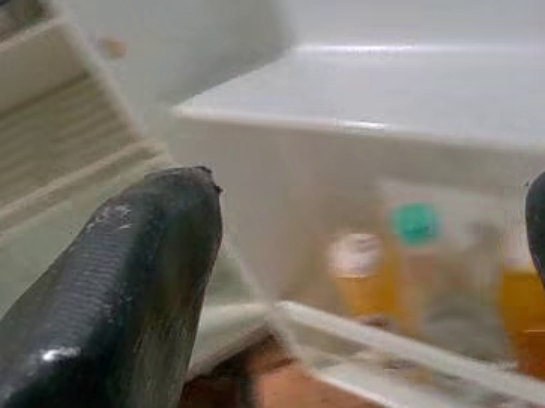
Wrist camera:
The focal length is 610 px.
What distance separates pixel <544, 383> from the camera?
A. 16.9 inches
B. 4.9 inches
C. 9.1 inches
A
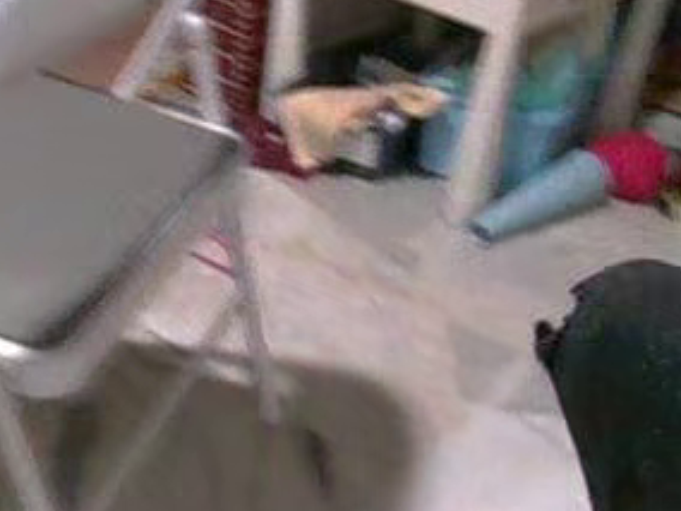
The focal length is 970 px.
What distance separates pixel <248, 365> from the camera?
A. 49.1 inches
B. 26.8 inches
A
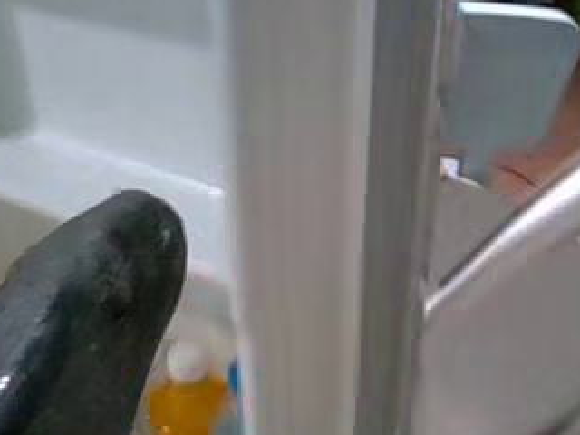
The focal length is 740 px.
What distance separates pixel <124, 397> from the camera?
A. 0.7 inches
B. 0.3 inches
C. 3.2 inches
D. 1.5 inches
C
